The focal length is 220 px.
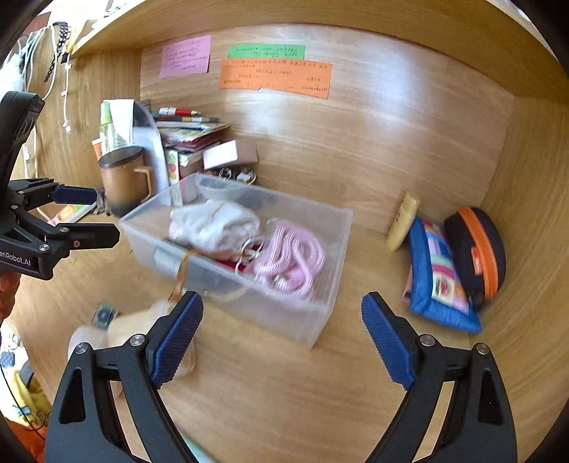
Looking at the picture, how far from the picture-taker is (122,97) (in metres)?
0.345

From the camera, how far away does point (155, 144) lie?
1.003 ft

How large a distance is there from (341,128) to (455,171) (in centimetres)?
20.9

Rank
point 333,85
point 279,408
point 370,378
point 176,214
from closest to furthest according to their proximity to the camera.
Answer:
point 279,408
point 370,378
point 176,214
point 333,85

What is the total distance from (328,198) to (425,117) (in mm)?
230

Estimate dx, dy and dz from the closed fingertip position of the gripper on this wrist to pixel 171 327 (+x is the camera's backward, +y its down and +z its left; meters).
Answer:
(0.054, 0.000, 0.045)

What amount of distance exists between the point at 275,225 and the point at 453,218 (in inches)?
10.85

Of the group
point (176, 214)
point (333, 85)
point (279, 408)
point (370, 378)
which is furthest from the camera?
point (333, 85)

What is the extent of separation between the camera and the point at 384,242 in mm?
366

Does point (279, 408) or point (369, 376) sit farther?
point (369, 376)

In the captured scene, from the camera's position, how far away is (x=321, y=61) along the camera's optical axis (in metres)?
0.259

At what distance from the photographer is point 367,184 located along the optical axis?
34.9 cm

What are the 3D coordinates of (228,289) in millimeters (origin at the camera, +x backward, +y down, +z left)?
(-192, 48, 48)

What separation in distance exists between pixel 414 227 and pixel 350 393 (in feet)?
0.859

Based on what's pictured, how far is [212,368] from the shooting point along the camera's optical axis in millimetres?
175

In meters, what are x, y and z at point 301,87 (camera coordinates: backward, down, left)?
(-0.298, -0.242, -0.034)

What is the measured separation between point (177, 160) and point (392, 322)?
371 mm

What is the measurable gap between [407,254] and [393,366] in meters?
0.333

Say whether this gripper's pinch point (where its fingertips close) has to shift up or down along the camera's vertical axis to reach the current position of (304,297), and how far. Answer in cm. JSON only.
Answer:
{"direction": "down", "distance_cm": 2.8}

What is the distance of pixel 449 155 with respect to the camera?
26.0cm

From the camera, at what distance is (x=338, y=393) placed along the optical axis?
166 mm

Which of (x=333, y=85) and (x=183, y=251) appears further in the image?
(x=333, y=85)

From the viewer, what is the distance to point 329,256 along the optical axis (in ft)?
1.003

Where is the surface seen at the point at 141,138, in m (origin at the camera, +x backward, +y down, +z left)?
(-0.312, -0.178, 0.255)

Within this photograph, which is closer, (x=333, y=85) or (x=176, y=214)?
(x=176, y=214)

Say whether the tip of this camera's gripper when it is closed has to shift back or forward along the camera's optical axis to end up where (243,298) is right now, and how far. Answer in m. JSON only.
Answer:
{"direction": "forward", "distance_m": 0.064}

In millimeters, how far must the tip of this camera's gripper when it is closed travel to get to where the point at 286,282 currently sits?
93
